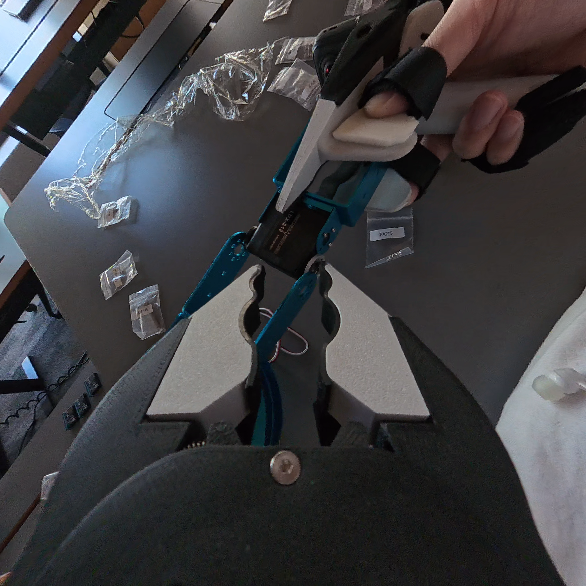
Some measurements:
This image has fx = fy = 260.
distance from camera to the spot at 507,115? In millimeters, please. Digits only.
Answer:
132
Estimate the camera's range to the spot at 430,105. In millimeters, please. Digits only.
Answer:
127
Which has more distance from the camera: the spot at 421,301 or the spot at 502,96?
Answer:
spot at 421,301
